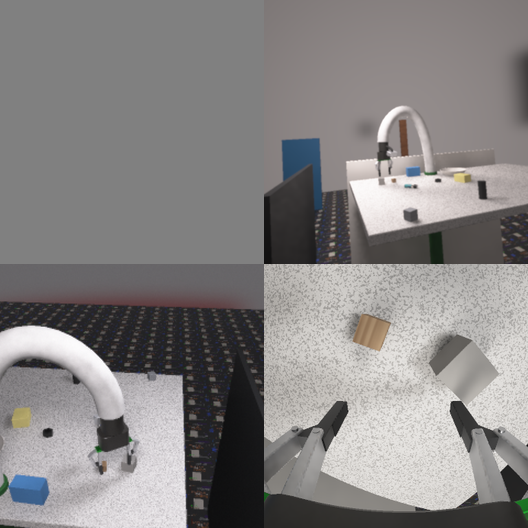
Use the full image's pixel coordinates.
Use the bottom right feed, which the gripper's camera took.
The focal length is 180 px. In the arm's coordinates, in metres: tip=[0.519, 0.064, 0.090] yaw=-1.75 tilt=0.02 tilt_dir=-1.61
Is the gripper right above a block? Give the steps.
Block: at (463, 368)
Spot straight below the gripper: (398, 386)
Error right in the image: about 0.049 m
Error up in the image: about 0.028 m
Image right, in the arm's axes = (cos(yaw), sin(yaw)) = (cos(-1.75), sin(-1.75)) = (-0.178, -0.984)
Image up, in the arm's axes = (-sin(yaw), cos(yaw)) = (0.984, -0.178)
Move = error right * image right + error up * image up = 0.049 * (-0.178, -0.984) + 0.028 * (0.984, -0.178) = (0.019, -0.053) m
Target = tip + move = (0.519, 0.064) + (0.019, -0.053) = (0.538, 0.011) m
Distance to move = sqrt(0.019^2 + (-0.053)^2) = 0.056 m
Lined up (within 0.02 m)? 0.056 >= 0.02, so no
